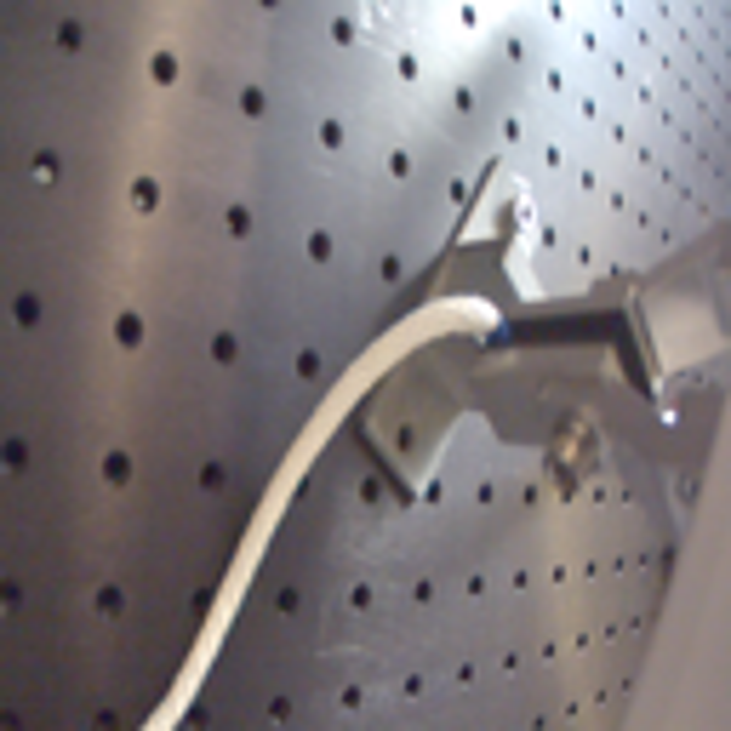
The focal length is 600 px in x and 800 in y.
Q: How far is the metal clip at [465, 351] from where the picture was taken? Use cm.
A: Its depth is about 16.5 centimeters.
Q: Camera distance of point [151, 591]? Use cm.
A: 13.6 centimeters or so.
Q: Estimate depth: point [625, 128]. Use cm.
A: Roughly 25.6 centimeters from the viewpoint.
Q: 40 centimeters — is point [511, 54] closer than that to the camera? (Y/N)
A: Y
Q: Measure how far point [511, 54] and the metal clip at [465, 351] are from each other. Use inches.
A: Best guess: 4.1 inches.
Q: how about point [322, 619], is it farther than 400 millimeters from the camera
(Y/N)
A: N
